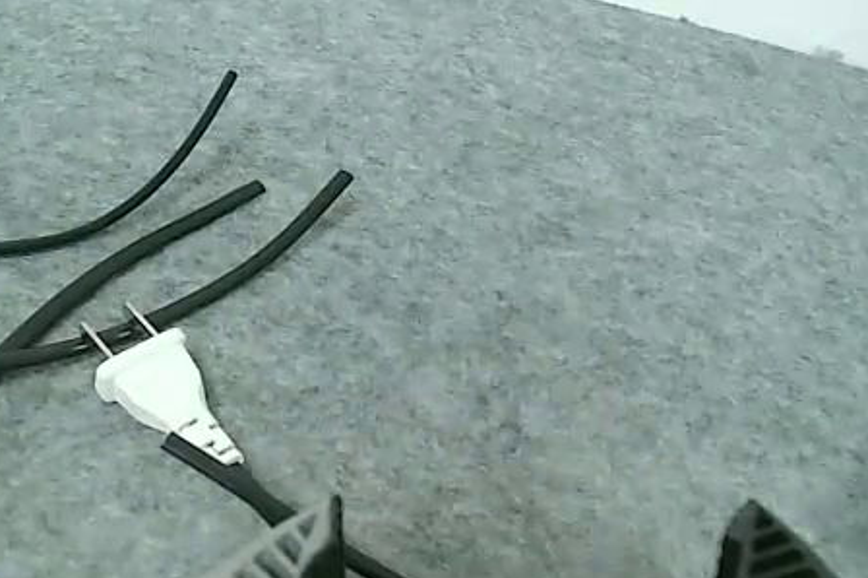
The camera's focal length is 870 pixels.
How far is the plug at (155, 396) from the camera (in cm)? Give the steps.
Real size ≈ 1.7 cm
Edge pixels: (127, 410), (200, 374)
Apparent size = √((200 − 127)² + (410 − 374)²) = 81 px
Distance from the camera = focal length × real size ÷ apparent size = 870 × 1.7 ÷ 81 = 18.3 cm
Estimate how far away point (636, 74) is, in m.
0.311
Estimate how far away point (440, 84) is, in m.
0.281
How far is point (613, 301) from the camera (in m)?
0.241
